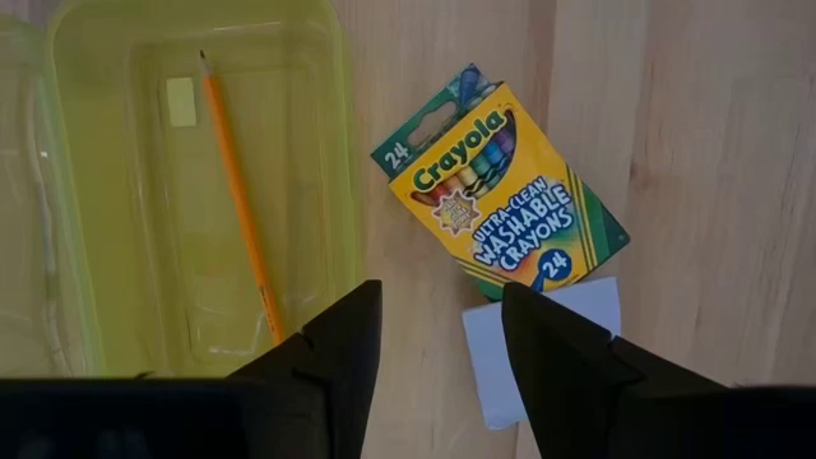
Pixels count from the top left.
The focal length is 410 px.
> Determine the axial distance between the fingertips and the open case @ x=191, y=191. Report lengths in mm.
122
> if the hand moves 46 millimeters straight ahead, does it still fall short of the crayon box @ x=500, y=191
Yes
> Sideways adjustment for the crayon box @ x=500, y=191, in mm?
right 32
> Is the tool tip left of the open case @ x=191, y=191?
No
